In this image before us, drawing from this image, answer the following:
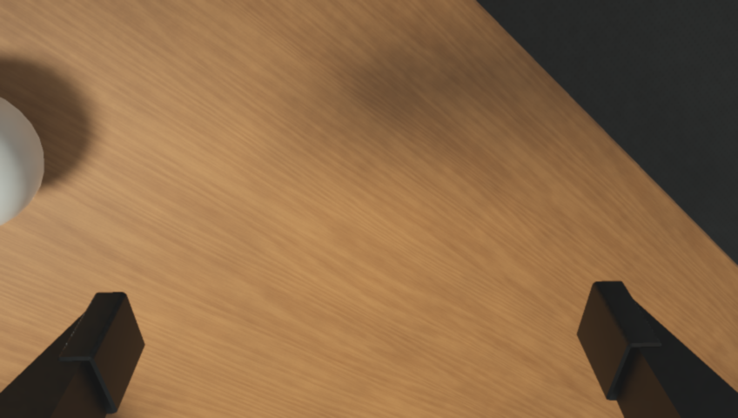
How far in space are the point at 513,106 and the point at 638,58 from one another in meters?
0.948

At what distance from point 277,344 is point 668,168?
1186 millimetres

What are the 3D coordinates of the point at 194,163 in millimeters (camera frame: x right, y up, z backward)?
(-83, 22, -249)

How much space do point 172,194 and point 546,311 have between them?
25.0cm

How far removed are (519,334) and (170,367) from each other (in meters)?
0.223

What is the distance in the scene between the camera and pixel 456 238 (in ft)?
1.019

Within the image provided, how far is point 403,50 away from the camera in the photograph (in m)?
0.260

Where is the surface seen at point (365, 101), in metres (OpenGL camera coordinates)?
(-0.002, 0.054, -0.264)

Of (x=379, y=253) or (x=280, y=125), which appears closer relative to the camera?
(x=280, y=125)

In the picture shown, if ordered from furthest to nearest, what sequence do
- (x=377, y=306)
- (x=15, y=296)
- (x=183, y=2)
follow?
(x=377, y=306) > (x=15, y=296) > (x=183, y=2)

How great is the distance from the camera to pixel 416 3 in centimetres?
25.4

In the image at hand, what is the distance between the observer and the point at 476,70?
0.276 meters

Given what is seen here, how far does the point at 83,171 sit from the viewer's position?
0.774ft

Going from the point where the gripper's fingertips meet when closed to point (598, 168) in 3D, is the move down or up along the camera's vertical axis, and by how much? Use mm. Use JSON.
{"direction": "up", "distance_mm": 49}

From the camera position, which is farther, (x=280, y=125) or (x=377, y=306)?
(x=377, y=306)

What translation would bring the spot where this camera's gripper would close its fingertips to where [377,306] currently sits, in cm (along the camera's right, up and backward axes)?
(0.7, -3.5, -19.4)

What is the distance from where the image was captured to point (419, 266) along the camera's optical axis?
1.016 ft

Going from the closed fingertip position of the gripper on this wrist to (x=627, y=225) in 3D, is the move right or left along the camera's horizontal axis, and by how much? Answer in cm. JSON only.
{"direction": "right", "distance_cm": 17.5}

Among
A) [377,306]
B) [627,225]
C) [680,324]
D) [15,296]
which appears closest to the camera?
[15,296]

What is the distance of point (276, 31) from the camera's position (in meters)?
0.239

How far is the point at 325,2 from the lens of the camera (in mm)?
241

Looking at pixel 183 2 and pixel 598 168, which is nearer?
pixel 183 2

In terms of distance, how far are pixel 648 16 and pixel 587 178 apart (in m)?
0.911

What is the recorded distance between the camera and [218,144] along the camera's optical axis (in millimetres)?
249

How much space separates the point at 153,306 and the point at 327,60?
153mm

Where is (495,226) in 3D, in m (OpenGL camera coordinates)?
(0.077, -0.011, -0.316)

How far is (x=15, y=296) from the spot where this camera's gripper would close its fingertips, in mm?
211
